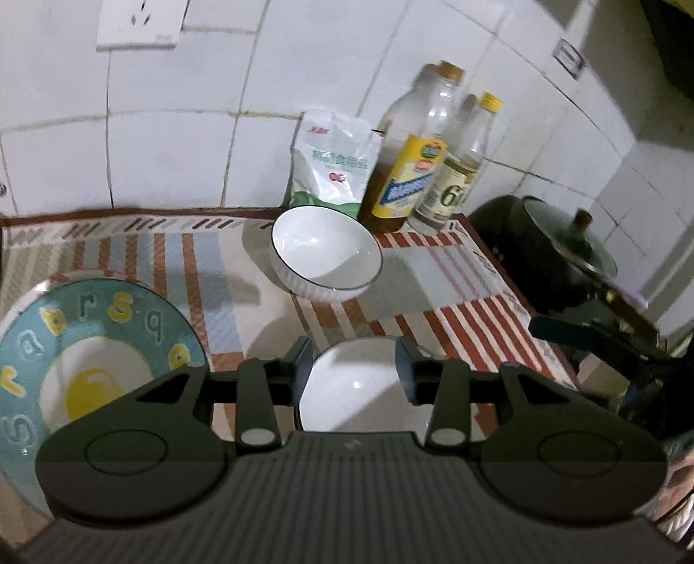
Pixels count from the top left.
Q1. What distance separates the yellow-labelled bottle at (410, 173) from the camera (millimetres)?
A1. 410

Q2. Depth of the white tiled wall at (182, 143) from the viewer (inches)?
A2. 12.5

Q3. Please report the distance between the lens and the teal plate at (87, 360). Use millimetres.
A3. 190

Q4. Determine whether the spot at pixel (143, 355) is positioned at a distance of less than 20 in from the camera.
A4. Yep.

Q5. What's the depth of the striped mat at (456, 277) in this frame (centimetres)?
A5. 48.1

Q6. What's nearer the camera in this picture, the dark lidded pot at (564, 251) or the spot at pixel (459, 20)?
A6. spot at pixel (459, 20)

